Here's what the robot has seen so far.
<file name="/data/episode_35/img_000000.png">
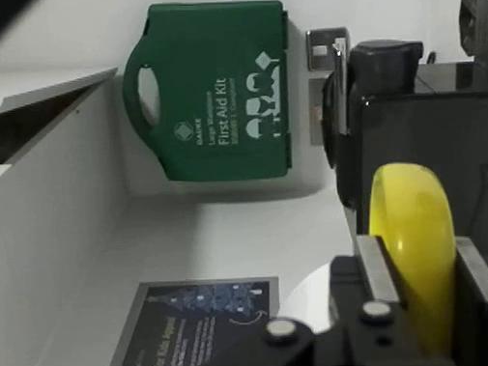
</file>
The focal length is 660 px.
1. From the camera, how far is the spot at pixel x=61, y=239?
1.00 m
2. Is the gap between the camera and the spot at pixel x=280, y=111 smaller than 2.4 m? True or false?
True
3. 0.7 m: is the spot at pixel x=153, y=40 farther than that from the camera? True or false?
True
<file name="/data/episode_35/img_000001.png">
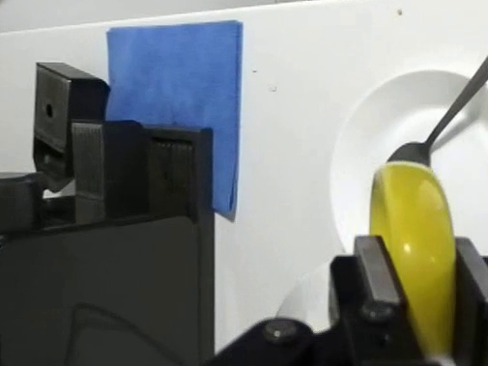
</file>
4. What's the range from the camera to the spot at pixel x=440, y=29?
0.49 m
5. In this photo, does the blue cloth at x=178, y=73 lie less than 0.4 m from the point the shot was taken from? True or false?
False
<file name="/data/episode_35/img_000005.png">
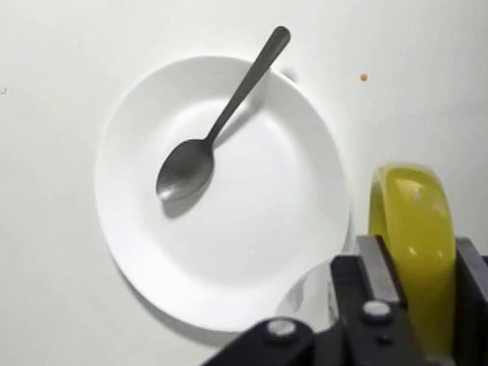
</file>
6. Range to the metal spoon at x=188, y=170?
0.45 m
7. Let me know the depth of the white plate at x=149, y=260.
0.48 m
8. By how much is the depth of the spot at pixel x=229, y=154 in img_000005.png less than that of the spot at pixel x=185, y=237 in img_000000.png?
0.80 m
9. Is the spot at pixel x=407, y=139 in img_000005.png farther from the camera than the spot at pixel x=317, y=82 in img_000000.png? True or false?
False
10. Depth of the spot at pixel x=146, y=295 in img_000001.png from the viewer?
0.66 m
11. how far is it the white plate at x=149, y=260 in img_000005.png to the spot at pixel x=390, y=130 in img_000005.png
0.20 m
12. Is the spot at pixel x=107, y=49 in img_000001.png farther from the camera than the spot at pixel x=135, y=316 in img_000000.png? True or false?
False
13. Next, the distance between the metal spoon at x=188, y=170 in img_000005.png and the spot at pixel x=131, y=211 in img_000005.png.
0.06 m
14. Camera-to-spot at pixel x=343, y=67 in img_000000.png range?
0.67 m
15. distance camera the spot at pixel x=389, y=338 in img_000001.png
0.11 m
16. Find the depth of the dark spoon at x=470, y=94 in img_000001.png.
0.45 m
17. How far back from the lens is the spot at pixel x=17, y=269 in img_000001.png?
0.57 m
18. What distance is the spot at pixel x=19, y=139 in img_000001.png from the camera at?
1.05 m
